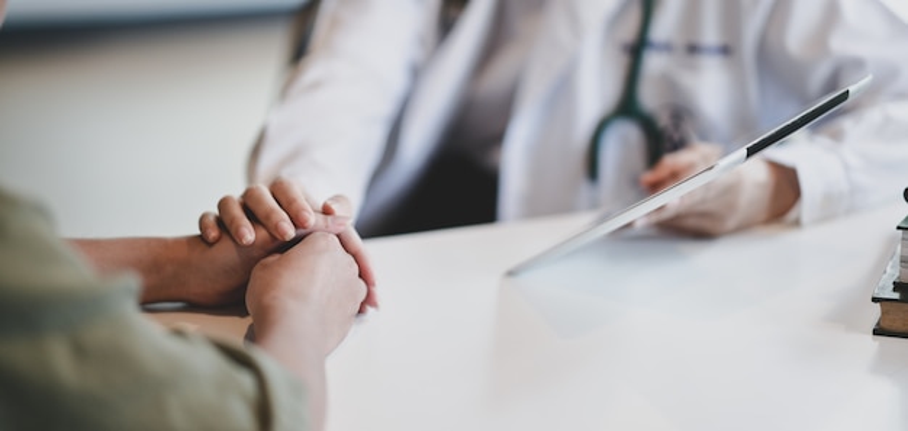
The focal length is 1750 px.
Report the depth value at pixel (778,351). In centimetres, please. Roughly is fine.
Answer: The camera is 99 centimetres from pixel (778,351).
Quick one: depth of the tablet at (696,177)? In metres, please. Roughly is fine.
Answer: It's roughly 0.97 metres from the lens.
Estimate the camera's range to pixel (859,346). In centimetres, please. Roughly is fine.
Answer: Roughly 100 centimetres.
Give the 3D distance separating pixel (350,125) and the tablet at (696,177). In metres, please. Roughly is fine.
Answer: Somewhere around 0.48 metres.
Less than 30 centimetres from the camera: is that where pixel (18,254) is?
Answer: no
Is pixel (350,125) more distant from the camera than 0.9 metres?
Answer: yes
